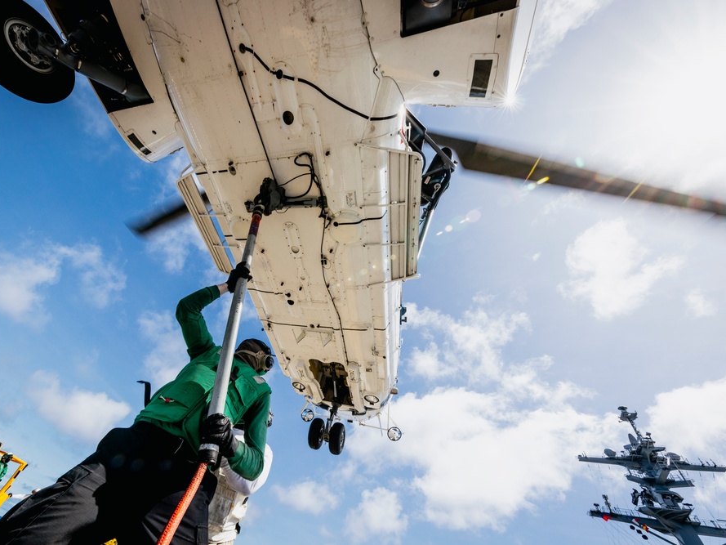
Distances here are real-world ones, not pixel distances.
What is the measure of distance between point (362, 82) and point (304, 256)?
213 centimetres

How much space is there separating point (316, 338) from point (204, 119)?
3345 mm

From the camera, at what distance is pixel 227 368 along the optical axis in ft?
5.87

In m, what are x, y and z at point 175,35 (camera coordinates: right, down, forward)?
(-1.71, -2.15, 2.77)

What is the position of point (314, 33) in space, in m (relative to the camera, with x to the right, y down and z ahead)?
(-0.42, -2.06, 2.66)

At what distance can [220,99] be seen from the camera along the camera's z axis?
10.00 feet

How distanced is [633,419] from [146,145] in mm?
31804

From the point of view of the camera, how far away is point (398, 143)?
136 inches

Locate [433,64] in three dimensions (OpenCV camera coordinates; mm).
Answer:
(629, -1878, 2821)

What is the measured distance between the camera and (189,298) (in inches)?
96.0

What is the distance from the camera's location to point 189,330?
2.45 metres

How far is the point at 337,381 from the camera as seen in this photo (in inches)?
237

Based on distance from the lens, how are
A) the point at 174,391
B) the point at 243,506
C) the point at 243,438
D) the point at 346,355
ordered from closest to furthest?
the point at 174,391 < the point at 243,438 < the point at 243,506 < the point at 346,355

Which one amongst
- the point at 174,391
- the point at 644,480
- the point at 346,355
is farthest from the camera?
the point at 644,480

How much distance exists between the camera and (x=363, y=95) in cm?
297

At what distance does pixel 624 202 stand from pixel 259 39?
143 inches

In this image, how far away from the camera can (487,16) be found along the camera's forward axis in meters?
2.50

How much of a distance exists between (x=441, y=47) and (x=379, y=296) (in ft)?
9.31

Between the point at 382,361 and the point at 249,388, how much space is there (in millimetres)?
2980

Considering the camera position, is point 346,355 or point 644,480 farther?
point 644,480

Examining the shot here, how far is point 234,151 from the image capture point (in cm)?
339

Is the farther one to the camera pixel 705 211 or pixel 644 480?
pixel 644 480

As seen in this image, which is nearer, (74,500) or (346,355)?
(74,500)
